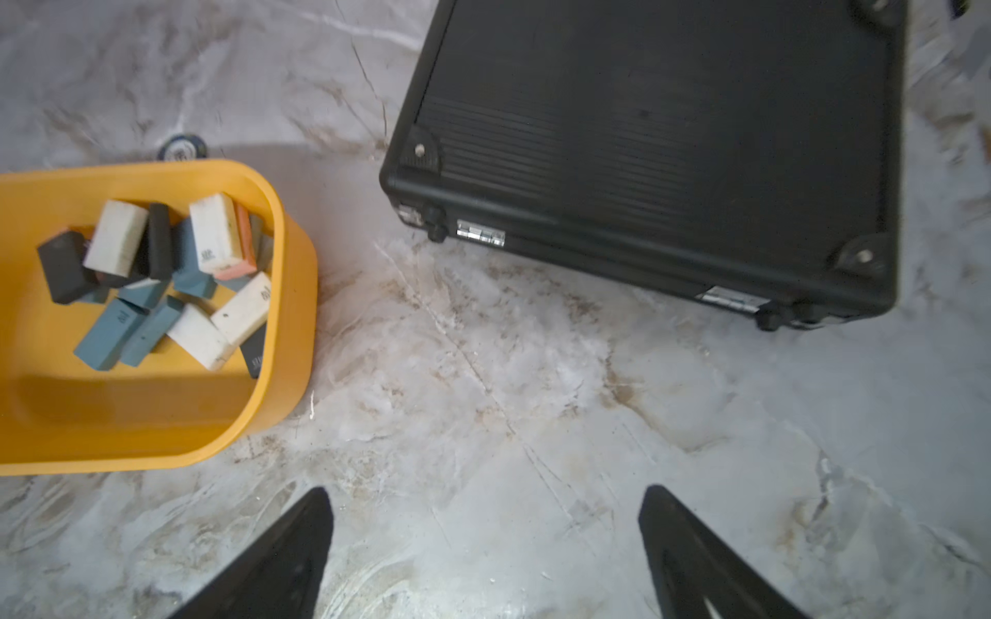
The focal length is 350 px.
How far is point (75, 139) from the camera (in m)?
0.297
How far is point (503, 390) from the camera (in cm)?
24.1
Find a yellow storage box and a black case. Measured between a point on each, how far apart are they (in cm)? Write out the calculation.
Yellow storage box: pixel (156, 416), depth ≈ 24.3 cm
Black case: pixel (669, 145), depth ≈ 20.4 cm
Offset across the image ≈ 37.4 cm
Depth offset = 24.3 - 20.4 = 3.9 cm
Distance = √(offset across the image² + depth offset²) = √(37.4² + 3.9²) = 37.6 cm
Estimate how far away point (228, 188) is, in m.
0.226
